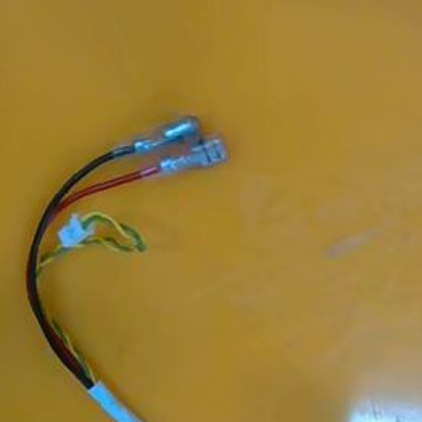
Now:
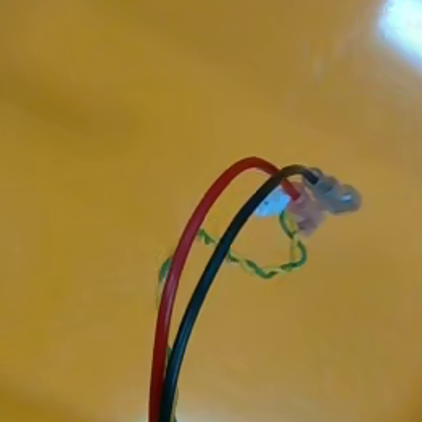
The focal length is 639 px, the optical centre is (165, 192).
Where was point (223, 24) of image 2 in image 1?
out of view
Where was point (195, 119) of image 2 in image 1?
[228, 63]
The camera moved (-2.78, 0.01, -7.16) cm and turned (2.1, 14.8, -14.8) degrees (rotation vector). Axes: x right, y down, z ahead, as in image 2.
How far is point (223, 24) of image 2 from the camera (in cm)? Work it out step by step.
Same point in image 1: out of view, so can't triangulate
Estimated depth ~ 21.4 cm
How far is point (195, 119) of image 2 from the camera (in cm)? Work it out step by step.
Same point in image 1: (228, 63)
Lens distortion: small
Without the rotation = (228, 63) rotated by (-2.1, -14.8, 14.8) degrees = (92, 86)
Disparity in x = 92 - 195 = -103 px
Pixels from centre = 92 - 165 = -73 px
Depth = (focal length * move right - pixels from centre * move ahead) / disparity = (639 * (-2.78) - (-73) * (-7.16)) / (-103) = (-1776.42 - 522.68) / (-103) = -2299.1 / (-103) = 22.3 cm
